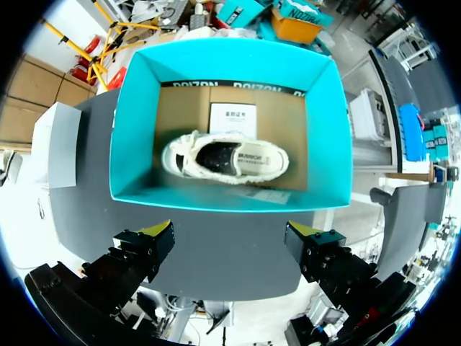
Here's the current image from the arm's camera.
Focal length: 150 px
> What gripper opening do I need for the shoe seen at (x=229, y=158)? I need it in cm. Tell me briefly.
Roughly 8.7 cm.
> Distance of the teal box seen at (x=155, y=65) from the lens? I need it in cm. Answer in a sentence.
It's 24.7 cm away.
